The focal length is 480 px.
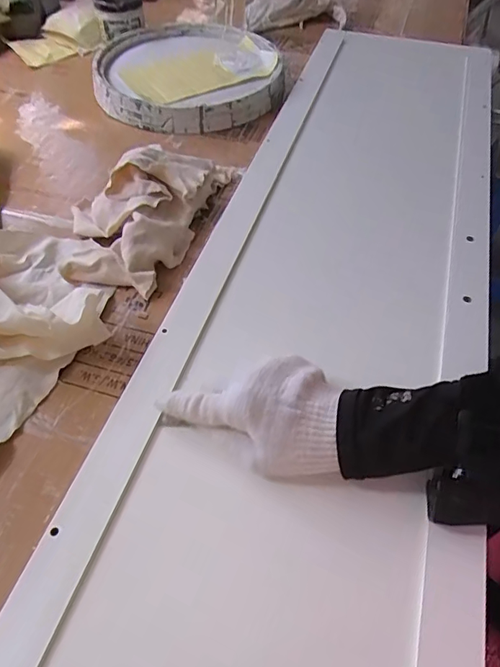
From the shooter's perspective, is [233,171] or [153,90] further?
[153,90]

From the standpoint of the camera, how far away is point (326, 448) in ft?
1.11

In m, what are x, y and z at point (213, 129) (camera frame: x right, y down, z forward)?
(-0.052, -0.291, 0.686)

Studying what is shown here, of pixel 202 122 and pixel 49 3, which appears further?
pixel 49 3

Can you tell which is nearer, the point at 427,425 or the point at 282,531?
the point at 427,425

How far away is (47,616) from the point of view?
0.32 meters

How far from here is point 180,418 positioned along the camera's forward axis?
0.38 m

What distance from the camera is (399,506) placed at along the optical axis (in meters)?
0.35

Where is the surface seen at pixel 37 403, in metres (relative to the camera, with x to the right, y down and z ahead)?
(-0.182, 0.060, 0.413)

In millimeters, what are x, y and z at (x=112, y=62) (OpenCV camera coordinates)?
(-212, -418, 742)

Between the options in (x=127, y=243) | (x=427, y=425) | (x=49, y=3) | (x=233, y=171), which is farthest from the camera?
(x=49, y=3)

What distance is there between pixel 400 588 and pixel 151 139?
627mm

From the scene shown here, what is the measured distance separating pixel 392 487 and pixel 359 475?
0.04 m

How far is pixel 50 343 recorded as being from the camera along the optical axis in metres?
0.43

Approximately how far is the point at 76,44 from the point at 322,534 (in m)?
0.83

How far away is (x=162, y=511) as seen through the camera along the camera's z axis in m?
0.36

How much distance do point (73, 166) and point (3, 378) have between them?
341 millimetres

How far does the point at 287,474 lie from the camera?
0.35 m

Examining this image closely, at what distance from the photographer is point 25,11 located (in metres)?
0.79

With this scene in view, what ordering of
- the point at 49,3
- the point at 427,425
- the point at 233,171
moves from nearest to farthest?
the point at 427,425, the point at 233,171, the point at 49,3

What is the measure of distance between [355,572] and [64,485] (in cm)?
22.5

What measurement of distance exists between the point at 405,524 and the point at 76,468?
0.826ft

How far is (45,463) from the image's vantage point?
38.1 centimetres
